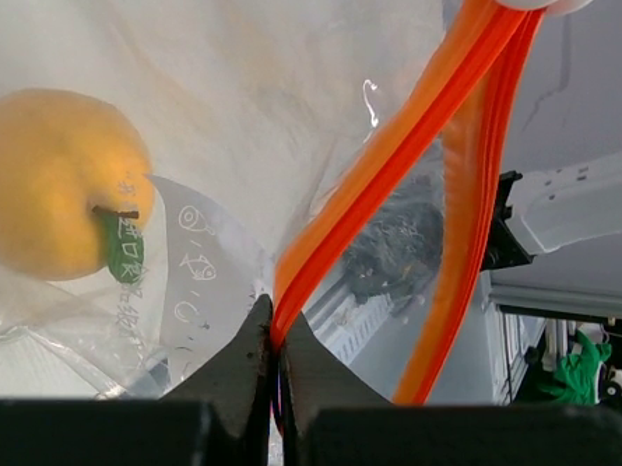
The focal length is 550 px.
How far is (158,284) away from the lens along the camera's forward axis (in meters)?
0.351

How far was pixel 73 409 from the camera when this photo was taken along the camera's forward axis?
0.108 ft

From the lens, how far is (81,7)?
0.295m

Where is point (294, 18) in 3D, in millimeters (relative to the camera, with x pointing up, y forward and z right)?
(180, 461, -15)

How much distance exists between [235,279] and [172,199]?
0.083 meters

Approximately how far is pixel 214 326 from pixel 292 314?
289 millimetres

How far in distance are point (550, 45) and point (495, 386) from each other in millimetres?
579

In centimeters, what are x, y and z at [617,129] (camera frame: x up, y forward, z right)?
(13.4, 73.0, 39.7)

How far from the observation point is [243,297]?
415 mm

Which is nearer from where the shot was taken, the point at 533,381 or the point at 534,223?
the point at 534,223

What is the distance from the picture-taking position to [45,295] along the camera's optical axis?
285mm

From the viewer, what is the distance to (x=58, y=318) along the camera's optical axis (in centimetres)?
29.2

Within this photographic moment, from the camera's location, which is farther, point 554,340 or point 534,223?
point 554,340

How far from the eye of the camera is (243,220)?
423 mm

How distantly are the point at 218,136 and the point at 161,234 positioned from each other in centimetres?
8.9

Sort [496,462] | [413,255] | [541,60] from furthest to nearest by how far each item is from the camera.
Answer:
[541,60]
[413,255]
[496,462]

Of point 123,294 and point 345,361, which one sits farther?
point 345,361

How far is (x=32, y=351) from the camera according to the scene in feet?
0.925

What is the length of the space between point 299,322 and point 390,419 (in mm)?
88

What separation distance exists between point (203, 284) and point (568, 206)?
0.319m

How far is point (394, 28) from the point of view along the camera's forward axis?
0.609 metres

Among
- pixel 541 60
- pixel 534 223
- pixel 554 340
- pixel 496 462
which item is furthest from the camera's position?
pixel 554 340

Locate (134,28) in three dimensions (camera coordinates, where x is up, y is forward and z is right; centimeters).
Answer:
(12.4, 32.6, -10.7)
